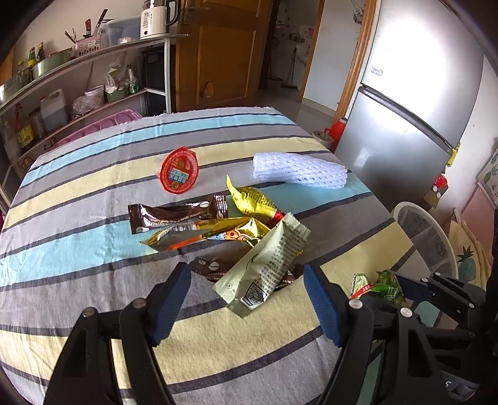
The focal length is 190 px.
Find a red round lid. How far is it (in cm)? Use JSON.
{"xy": [178, 170], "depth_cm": 17.3}
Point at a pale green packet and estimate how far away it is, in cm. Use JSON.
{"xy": [265, 268], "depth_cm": 12.1}
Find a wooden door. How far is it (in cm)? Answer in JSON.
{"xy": [217, 53], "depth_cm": 89.9}
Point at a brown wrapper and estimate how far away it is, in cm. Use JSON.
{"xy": [177, 215], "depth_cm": 15.4}
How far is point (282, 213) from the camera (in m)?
0.156
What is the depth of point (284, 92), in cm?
255.2
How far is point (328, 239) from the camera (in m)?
0.173
